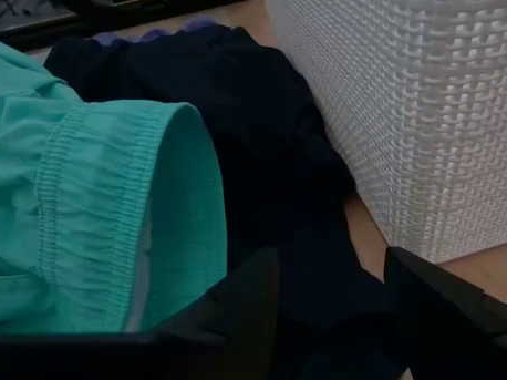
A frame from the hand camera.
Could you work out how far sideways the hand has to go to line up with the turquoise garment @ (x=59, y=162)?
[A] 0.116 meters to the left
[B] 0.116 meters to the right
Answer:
A
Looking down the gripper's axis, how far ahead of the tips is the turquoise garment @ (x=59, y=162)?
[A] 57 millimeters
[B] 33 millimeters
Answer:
A
